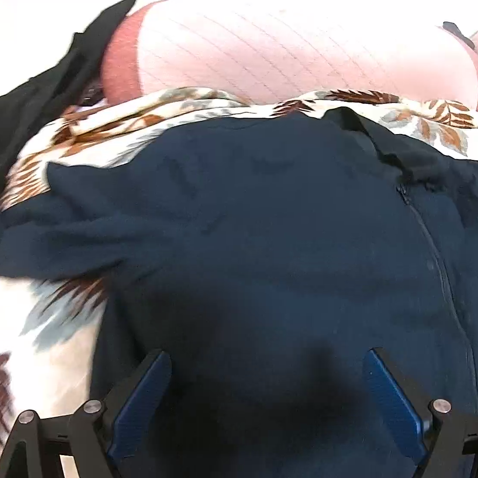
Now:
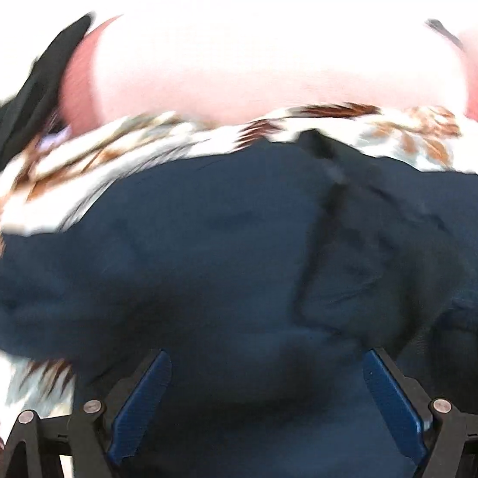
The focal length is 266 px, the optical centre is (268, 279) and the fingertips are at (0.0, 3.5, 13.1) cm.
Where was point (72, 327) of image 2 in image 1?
[110, 250]
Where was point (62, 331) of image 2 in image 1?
[99, 255]
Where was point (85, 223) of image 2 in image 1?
[132, 166]
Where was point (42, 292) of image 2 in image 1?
[82, 219]
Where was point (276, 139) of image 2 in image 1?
[307, 115]
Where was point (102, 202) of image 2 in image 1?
[150, 148]
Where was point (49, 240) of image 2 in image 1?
[95, 174]
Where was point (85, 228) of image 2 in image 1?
[132, 168]
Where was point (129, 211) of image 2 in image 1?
[178, 155]
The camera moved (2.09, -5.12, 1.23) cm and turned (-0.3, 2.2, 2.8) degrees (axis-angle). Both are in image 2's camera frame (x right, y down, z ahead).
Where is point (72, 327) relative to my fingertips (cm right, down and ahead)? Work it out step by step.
Same point in image 1: (110, 250)
Lens distortion: too large to triangulate
Estimated depth ≈ 14.1 cm
Right of the camera ≈ -13.2 cm
Down from the camera ≈ 3.2 cm
From the fingertips = (right, down, depth) - fingertips = (-13.2, 3.2, 14.1) - (0.0, 3.5, 13.1) = (-13.2, -0.3, 1.0) cm
If I closed now, would that point be between the fingertips? no
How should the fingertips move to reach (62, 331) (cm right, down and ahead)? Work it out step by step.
Same point in image 1: (99, 255)
Lens distortion: too large to triangulate
Estimated depth ≈ 13.7 cm
Right of the camera ≈ -13.9 cm
Down from the camera ≈ 3.5 cm
From the fingertips = (right, down, depth) - fingertips = (-13.9, 3.5, 13.7) - (0.0, 3.5, 13.1) = (-13.9, 0.0, 0.6) cm
If I closed now, would that point be between the fingertips? no
